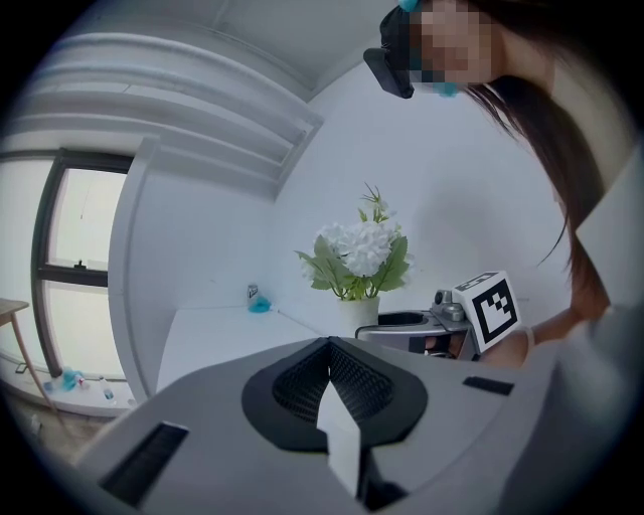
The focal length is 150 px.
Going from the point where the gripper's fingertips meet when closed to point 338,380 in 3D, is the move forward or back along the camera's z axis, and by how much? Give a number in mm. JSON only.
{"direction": "back", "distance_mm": 31}

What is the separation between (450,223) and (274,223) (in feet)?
3.16

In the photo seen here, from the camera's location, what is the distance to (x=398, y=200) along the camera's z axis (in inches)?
17.85

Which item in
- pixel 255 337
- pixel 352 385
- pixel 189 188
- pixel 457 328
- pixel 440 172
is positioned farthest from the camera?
pixel 189 188

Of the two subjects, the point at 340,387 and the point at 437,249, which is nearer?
the point at 340,387

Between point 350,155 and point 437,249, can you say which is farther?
point 350,155

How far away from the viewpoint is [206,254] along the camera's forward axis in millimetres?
772

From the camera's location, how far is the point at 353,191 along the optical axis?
1.902 feet

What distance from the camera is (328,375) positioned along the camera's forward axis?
0.09 m

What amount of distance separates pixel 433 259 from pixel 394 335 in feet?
1.10

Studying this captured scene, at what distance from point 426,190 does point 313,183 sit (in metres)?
0.55

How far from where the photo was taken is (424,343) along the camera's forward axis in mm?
132

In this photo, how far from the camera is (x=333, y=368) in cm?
8.6

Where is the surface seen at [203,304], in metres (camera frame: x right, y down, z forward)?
(-0.729, 0.290, 0.761)

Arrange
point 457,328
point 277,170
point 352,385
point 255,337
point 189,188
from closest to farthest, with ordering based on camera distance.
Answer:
point 352,385, point 457,328, point 255,337, point 189,188, point 277,170

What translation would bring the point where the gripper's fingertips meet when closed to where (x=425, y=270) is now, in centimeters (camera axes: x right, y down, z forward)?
(28.0, -1.5, 27.5)

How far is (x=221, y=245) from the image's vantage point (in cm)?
83.7

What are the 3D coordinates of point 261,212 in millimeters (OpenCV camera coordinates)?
(-443, -312, 1009)

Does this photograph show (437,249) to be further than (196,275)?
No

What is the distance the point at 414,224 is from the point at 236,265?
986mm

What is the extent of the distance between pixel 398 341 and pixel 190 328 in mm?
799

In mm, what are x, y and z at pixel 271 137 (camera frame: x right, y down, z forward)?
(-363, -827, 859)

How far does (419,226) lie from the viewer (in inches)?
15.99

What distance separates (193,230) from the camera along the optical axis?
2.330 ft

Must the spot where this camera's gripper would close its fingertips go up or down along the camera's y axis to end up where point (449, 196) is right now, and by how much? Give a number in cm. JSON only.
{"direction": "up", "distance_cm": 22.6}

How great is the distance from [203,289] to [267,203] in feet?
2.34

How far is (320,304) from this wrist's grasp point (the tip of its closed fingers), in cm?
56.8
